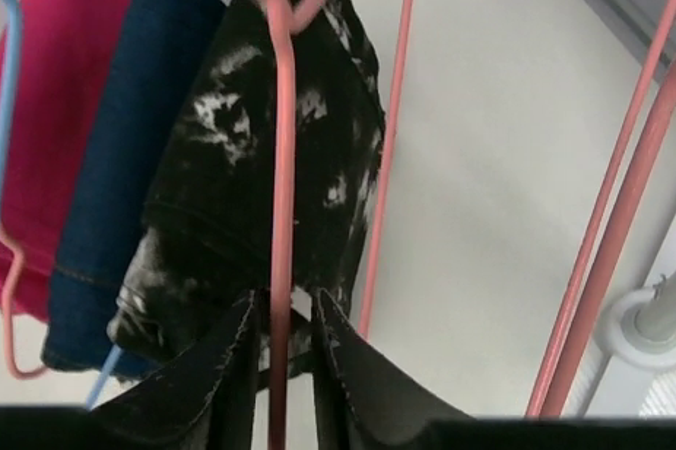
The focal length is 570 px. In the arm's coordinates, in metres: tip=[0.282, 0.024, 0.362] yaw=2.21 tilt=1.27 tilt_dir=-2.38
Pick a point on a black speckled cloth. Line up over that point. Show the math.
Black speckled cloth: at (203, 252)
Spot straight below the gripper: (441, 398)
Error right in the picture ≈ -0.073 m
Error up in the picture ≈ 0.048 m
Picture right, in the arm's axes = (cos(yaw), sin(yaw)) = (cos(2.21), sin(2.21)) = (-0.597, 0.803)
Picture up, in the arm's axes = (-sin(yaw), cos(yaw)) = (-0.803, -0.597)
Move = error right · picture right + error up · picture up = -0.073 · (-0.597, 0.803) + 0.048 · (-0.803, -0.597) = (0.005, -0.087) m
Target = tip + move = (0.282, 0.024) + (0.005, -0.087) = (0.287, -0.063) m
Distance to move = √(0.005² + (-0.087)²) = 0.087 m
Lined up to begin with (within 0.02 m)? 0.087 ≥ 0.02, so no
